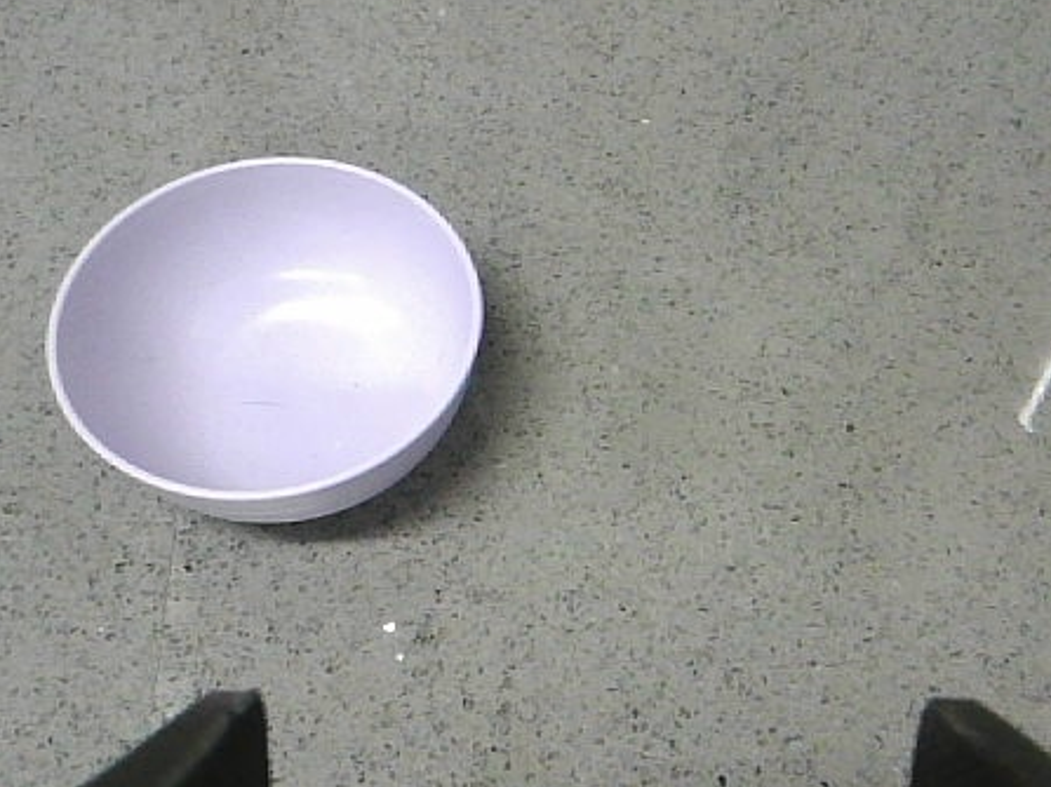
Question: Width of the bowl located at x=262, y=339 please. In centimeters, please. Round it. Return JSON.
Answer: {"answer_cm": 13}

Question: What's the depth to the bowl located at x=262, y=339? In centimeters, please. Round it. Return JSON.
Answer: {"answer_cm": 42}

